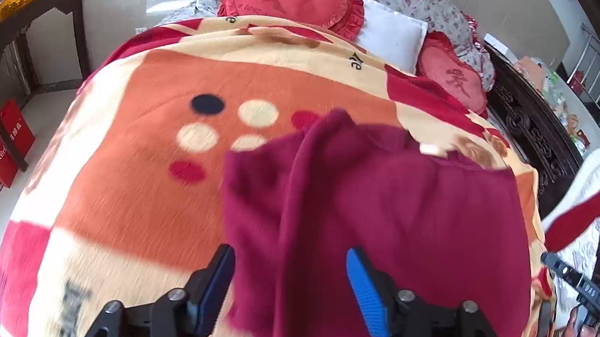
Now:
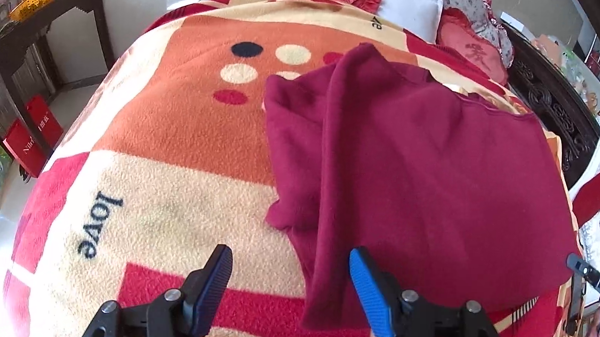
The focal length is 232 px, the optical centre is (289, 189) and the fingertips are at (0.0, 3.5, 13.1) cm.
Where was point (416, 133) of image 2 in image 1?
[383, 217]
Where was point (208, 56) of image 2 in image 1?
[165, 111]
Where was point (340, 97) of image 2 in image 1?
[302, 184]
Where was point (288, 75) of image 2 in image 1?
[250, 142]
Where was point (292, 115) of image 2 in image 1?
[251, 205]
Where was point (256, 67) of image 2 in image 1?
[217, 129]
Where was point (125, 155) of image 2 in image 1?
[86, 242]
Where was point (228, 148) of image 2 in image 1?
[185, 241]
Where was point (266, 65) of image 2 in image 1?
[227, 126]
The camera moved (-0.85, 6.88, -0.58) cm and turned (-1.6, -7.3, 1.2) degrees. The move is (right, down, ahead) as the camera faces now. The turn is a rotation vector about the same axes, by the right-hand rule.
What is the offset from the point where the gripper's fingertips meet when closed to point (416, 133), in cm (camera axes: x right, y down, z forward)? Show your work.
In image 1: (383, 217)
Lens distortion: too large to triangulate
Depth by eye ≈ 17.3 cm
Right of the camera ≈ 10.9 cm
Down from the camera ≈ -4.8 cm
From the fingertips = (right, down, depth) − fingertips = (10.9, -4.8, 17.3) − (0.0, 3.5, 13.1) = (10.9, -8.3, 4.2) cm
Between the fingers? no
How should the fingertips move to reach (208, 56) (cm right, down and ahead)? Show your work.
In image 1: (165, 111)
Lens distortion: too large to triangulate
Depth by eye ≈ 22.2 cm
Right of the camera ≈ -9.3 cm
Down from the camera ≈ -15.2 cm
From the fingertips = (right, down, depth) − fingertips = (-9.3, -15.2, 22.2) − (0.0, 3.5, 13.1) = (-9.3, -18.7, 9.1) cm
Between the fingers? no
